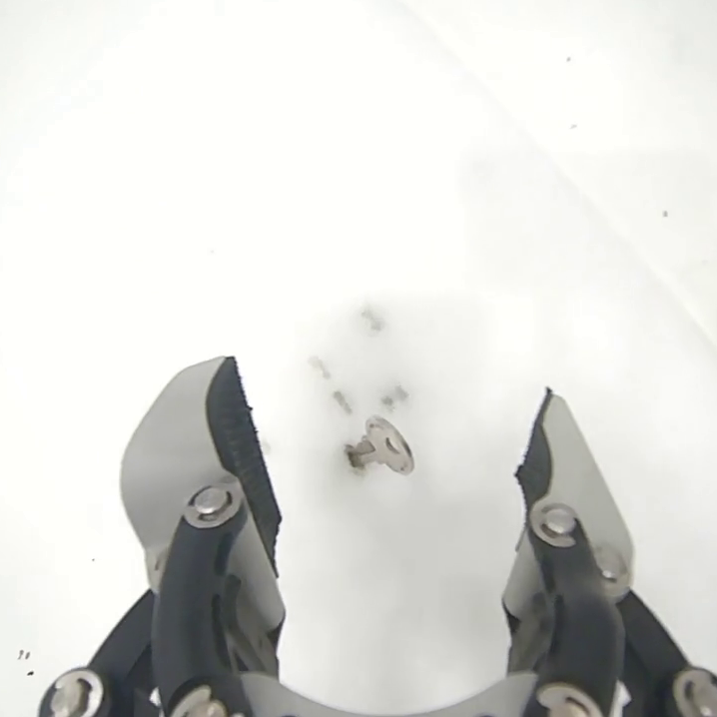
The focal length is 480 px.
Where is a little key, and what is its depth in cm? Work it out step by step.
Position in the image: (380, 444)
Opposite edges: (362, 437), (407, 475)
Span in pixels = √((407 - 362)² + (475 - 437)²) = 59 px
Physical span ≈ 1.9 cm
Distance from the camera = focal length × physical span / span in pixels = 480 × 1.9 / 59 = 15.5 cm
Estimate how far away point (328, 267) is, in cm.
16.8
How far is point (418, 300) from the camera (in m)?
0.16
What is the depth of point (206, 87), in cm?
17.9
